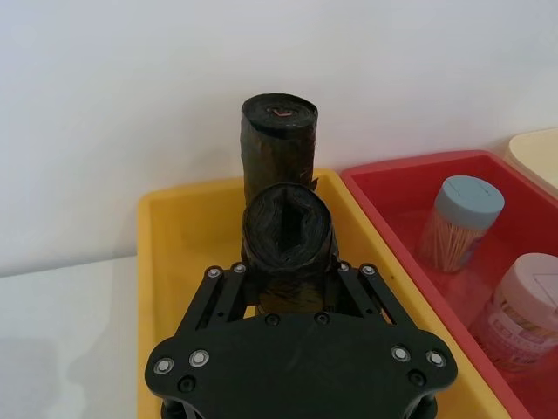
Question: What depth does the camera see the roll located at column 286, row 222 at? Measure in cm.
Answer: About 16.2cm.

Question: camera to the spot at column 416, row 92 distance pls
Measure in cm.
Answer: About 33.2cm.

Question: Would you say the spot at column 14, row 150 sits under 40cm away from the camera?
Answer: Yes.

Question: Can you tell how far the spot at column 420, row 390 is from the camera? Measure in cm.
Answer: About 9.2cm.

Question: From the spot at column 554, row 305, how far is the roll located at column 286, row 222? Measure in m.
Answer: About 0.190m.

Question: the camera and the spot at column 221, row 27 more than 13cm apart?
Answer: Yes.

